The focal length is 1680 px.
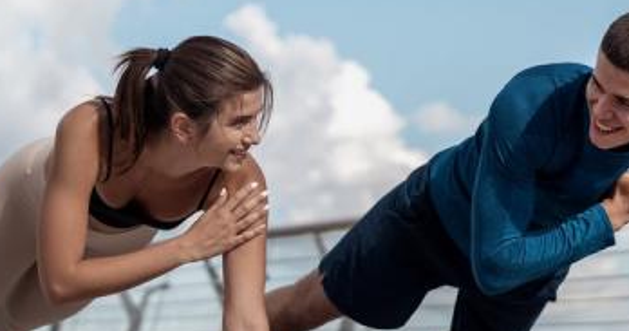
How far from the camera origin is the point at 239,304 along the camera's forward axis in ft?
13.6

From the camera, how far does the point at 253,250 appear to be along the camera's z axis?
4193mm

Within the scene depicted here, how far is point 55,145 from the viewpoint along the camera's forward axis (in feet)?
13.5

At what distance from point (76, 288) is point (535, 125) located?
118 centimetres

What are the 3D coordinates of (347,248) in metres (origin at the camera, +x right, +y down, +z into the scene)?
(0.10, 0.24, 4.93)

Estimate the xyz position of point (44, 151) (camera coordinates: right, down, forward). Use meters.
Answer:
(-0.72, -0.04, 4.50)

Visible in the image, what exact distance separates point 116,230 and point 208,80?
70cm

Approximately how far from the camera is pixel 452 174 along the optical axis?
15.1ft

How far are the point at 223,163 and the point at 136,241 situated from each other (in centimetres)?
64

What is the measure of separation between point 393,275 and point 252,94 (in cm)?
103

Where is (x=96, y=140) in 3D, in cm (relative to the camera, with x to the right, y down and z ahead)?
(-53, -6, 412)

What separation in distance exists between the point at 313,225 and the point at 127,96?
833 cm

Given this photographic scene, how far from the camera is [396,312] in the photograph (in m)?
4.86

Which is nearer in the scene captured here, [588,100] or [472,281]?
[588,100]

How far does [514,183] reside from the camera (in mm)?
4108

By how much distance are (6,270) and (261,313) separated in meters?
0.83

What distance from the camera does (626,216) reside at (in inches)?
158

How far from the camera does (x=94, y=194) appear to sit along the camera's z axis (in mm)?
4352

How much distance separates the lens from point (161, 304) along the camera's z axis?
14.3 m
